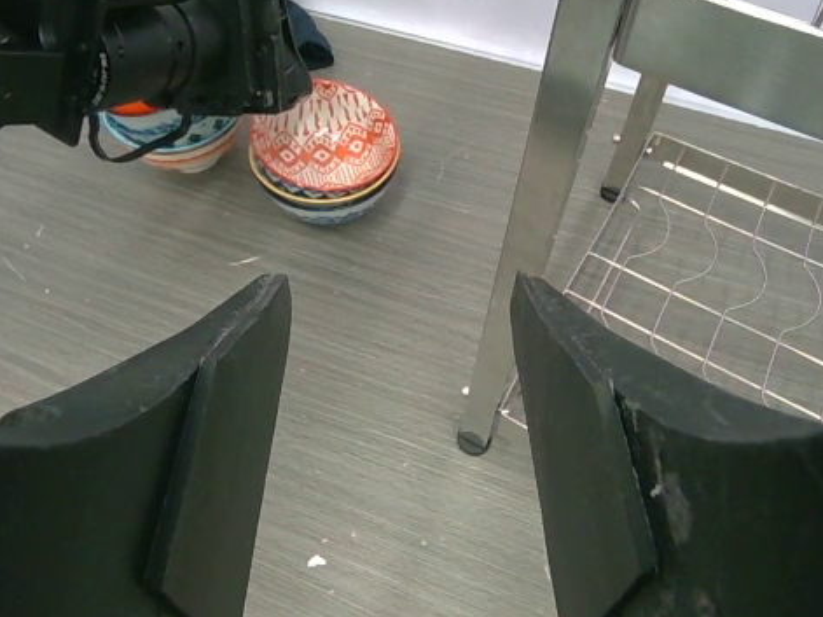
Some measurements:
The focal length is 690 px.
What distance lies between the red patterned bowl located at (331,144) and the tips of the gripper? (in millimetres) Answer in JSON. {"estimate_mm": 445}
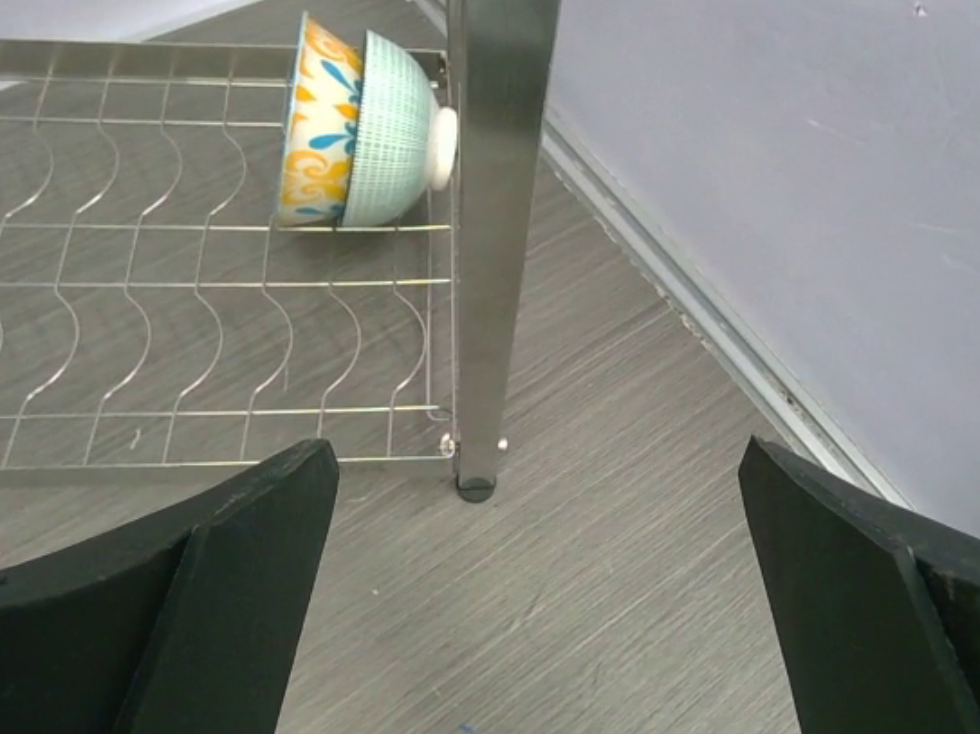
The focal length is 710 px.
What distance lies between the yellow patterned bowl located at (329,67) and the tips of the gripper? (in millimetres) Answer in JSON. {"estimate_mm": 301}
